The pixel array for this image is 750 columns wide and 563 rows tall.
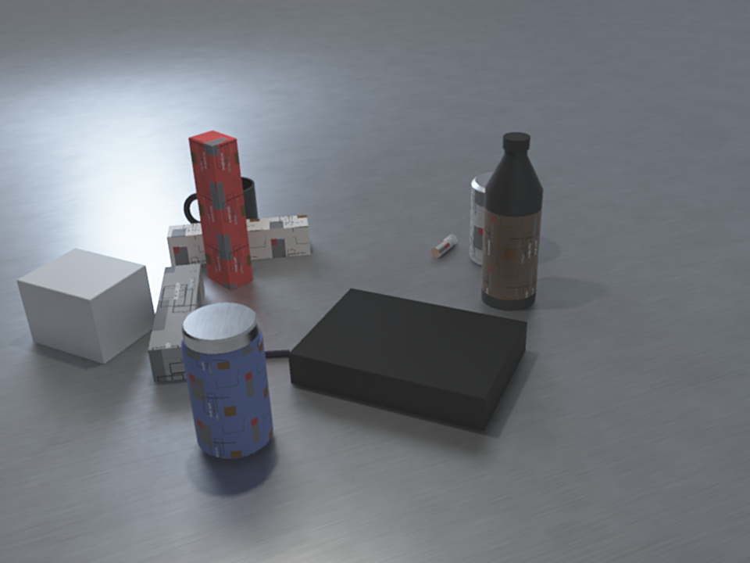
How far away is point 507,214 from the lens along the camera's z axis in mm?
920

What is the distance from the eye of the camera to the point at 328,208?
1264 millimetres

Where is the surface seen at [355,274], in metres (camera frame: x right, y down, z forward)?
(-0.026, -0.010, 1.072)

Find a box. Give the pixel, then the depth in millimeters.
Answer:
(88, 304), 870 millimeters

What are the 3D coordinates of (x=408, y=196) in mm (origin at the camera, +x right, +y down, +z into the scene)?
(53, -133, 1294)

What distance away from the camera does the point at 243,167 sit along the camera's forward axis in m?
1.431

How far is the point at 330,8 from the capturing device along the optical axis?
2.720 meters

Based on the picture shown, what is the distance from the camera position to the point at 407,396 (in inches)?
31.60

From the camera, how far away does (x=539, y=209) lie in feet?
3.052

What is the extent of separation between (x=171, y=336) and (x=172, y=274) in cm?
14.6

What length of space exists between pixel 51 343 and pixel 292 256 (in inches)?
13.13

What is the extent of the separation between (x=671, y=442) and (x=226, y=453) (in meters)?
0.409

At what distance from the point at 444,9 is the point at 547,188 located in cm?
151.1

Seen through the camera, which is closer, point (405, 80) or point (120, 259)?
point (120, 259)

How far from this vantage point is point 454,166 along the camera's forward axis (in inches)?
55.34

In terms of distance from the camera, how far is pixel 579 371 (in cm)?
86.6

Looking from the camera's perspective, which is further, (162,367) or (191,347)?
(162,367)

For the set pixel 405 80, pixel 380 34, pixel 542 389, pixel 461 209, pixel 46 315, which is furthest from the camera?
pixel 380 34
